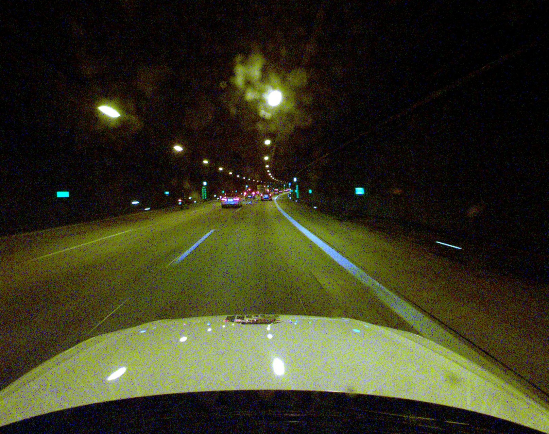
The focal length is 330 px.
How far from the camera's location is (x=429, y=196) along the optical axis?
1104 centimetres

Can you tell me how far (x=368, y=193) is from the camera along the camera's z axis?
16.7 meters

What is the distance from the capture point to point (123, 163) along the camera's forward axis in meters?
25.0

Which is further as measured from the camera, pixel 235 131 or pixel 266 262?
pixel 235 131

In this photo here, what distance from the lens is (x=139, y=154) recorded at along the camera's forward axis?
26.2 m

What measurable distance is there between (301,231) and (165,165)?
26600 millimetres

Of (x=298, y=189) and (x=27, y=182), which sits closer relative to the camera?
(x=27, y=182)

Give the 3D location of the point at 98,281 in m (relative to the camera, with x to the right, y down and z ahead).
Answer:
(-3.02, 1.09, 5.53)

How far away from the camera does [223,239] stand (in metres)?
10.6

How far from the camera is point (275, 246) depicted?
9.21m

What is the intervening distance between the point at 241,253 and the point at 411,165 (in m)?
7.34

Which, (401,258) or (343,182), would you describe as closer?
(401,258)

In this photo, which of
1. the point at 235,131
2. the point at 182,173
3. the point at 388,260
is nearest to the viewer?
the point at 388,260

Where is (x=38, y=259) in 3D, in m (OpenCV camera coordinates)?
(-5.50, 0.97, 7.39)

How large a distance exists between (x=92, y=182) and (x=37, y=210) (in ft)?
17.9

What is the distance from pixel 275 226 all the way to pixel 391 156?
218 inches

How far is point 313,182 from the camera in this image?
111 feet

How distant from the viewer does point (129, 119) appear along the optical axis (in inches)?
568

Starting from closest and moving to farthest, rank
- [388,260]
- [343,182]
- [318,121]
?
[388,260] < [318,121] < [343,182]

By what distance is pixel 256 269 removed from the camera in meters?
6.50

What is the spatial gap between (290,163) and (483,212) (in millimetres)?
37441

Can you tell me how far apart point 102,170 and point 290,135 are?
12963 millimetres

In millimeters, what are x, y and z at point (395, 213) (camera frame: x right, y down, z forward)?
(4821, -165, 13750)
